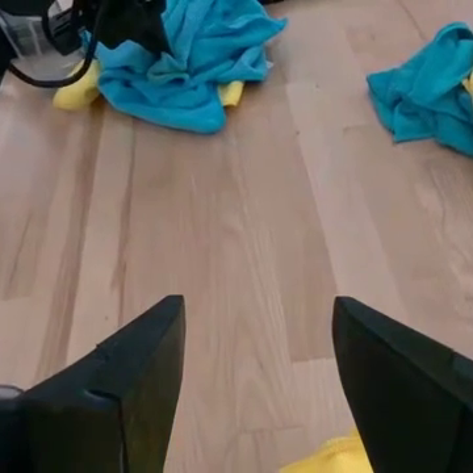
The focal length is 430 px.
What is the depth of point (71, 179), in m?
0.493
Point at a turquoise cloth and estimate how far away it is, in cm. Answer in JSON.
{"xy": [421, 97], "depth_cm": 41.6}
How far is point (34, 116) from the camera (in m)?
0.582
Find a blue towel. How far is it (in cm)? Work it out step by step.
Position in the image: (160, 90)
Edges: (103, 66), (267, 66)
Size in the image = 267 - 103 = 164 px
Physical size ≈ 20.5 cm
Distance from the camera = focal length × physical size / size in the image = 430 × 20.5 / 164 = 53.8 cm
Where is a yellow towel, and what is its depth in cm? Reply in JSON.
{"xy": [76, 96], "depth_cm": 54.8}
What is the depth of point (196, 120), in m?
0.490
